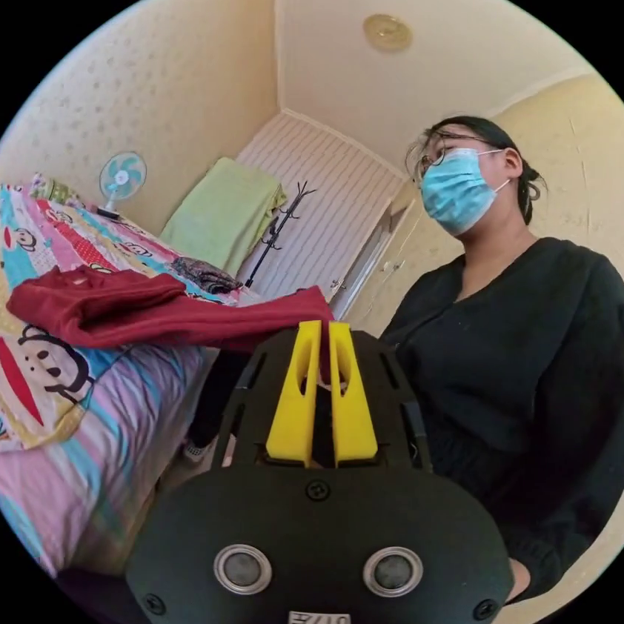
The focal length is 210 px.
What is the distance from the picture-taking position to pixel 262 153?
9.072ft

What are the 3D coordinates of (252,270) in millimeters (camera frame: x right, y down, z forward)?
(-875, -616, 2988)

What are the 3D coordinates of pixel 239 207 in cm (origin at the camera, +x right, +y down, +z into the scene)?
(-96.8, -137.7, 249.8)

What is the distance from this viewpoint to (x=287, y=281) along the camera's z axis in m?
3.098

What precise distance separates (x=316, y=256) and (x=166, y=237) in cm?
213.1

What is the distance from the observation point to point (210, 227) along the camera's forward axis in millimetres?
2434

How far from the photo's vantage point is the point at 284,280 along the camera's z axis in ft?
10.144

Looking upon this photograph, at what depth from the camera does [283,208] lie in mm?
2898

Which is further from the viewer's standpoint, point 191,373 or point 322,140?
point 322,140

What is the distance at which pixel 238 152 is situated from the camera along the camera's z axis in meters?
2.671

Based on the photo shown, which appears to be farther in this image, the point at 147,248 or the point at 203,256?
the point at 203,256

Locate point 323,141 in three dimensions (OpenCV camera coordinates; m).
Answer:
(0.131, -2.861, 2.854)

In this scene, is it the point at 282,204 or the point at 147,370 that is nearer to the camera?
the point at 147,370

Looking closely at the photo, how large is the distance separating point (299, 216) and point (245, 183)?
2.980 ft

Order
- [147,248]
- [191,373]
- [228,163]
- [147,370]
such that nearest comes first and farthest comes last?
[147,370] < [191,373] < [147,248] < [228,163]

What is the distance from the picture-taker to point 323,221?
3029mm

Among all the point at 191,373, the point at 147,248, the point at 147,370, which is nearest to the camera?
the point at 147,370

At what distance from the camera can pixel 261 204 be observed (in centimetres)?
258.1

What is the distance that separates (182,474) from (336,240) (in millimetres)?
3188

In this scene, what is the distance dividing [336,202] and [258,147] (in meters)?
1.578

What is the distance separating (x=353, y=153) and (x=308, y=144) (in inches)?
29.59

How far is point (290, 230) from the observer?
117.61 inches

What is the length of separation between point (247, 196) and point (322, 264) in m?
1.453
